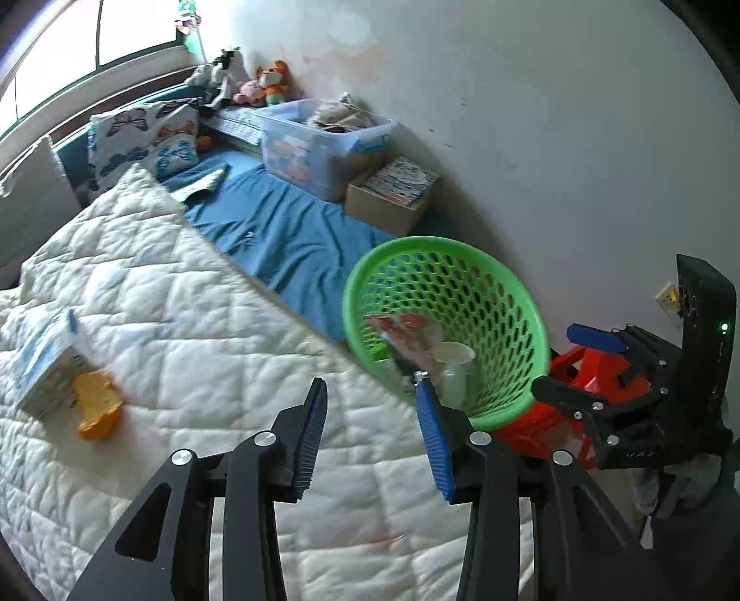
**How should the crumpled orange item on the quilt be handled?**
It should be grasped lightly so that it is not crushed or torn.

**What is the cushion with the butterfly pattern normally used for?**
It is normally used to provide comfort and support when a person sits or reclines.

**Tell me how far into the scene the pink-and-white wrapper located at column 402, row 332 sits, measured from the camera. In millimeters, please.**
393

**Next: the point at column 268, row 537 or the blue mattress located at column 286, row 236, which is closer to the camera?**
point at column 268, row 537

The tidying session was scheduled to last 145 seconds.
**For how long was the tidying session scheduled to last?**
The tidying session was scheduled to last 145 seconds.

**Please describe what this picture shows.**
The picture shows black gripper jaws above a white quilted surface, with a green perforated basket, a blue-covered area, a translucent storage tub and several plush toys near a grey wall.

